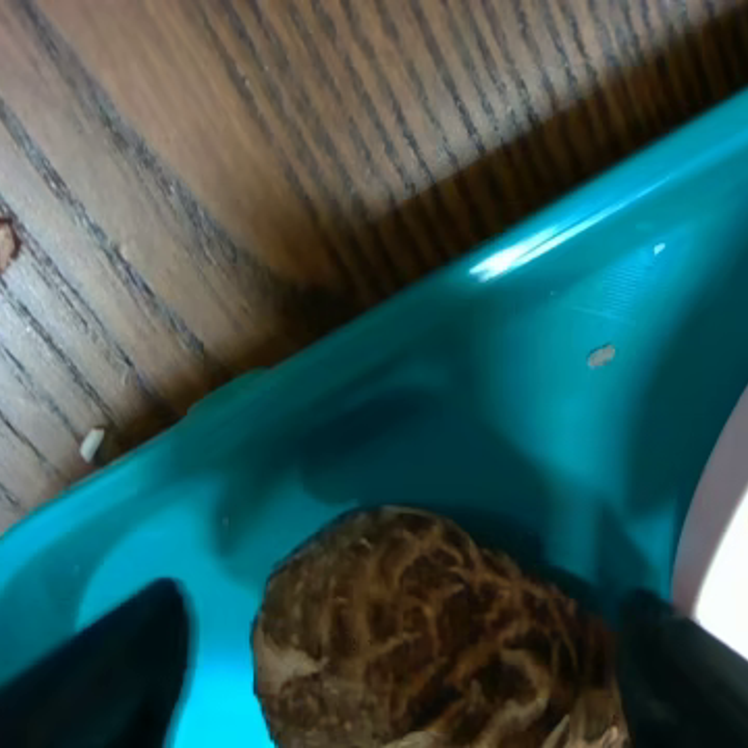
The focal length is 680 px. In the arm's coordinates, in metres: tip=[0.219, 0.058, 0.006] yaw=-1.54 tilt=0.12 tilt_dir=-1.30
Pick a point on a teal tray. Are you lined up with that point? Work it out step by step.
Teal tray: at (447, 408)
Going straight down, the gripper lands at: (398, 615)
Offset right in the picture: about 0.008 m
Offset up in the picture: about 0.026 m
Picture right, in the arm's axes = (cos(yaw), sin(yaw)) = (cos(-1.54), sin(-1.54)) = (0.031, -1.000)
Picture up, in the arm's axes = (-sin(yaw), cos(yaw)) = (1.000, 0.031)
Move = offset right * picture right + offset up * picture up = 0.008 * (0.031, -1.000) + 0.026 * (1.000, 0.031) = (0.026, -0.007) m
New position = tip + move = (0.219, 0.058) + (0.026, -0.007) = (0.245, 0.051) m
Distance to move = sqrt(0.026^2 + (-0.007)^2) = 0.027 m
Lined up (within 0.02 m)? 0.027 >= 0.02, so no
